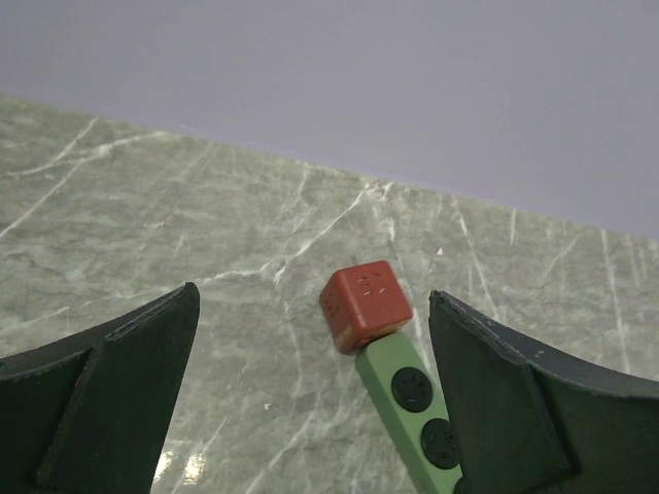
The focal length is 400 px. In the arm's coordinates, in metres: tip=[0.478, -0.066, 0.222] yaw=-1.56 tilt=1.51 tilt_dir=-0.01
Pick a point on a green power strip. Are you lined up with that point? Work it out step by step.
Green power strip: pixel (410, 406)
Going straight down, the gripper lands at: (243, 419)
Error right in the picture ~ 0.125 m
Error up in the picture ~ 0.014 m
Picture right, in the arm's axes = (cos(yaw), sin(yaw)) = (cos(-1.56), sin(-1.56)) = (0.011, -1.000)
Picture up, in the arm's axes = (-sin(yaw), cos(yaw)) = (1.000, 0.011)
Move = error right * picture right + error up * picture up = 0.125 * (0.011, -1.000) + 0.014 * (1.000, 0.011) = (0.015, -0.125) m
Target = tip + move = (0.478, -0.066) + (0.015, -0.125) = (0.493, -0.191) m
Distance to move = sqrt(0.015**2 + (-0.125)**2) = 0.126 m
Lined up (within 0.02 m)? 0.126 >= 0.02, so no
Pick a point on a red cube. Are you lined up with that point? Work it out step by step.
Red cube: pixel (365, 306)
Going straight down, the gripper lands at: (243, 419)
Error right in the picture ~ 0.079 m
Error up in the picture ~ 0.080 m
Picture right, in the arm's axes = (cos(yaw), sin(yaw)) = (cos(-1.56), sin(-1.56)) = (0.011, -1.000)
Picture up, in the arm's axes = (-sin(yaw), cos(yaw)) = (1.000, 0.011)
Move = error right * picture right + error up * picture up = 0.079 * (0.011, -1.000) + 0.080 * (1.000, 0.011) = (0.081, -0.078) m
Target = tip + move = (0.478, -0.066) + (0.081, -0.078) = (0.559, -0.144) m
Distance to move = sqrt(0.081**2 + (-0.078)**2) = 0.112 m
Lined up (within 0.02 m)? 0.112 >= 0.02, so no
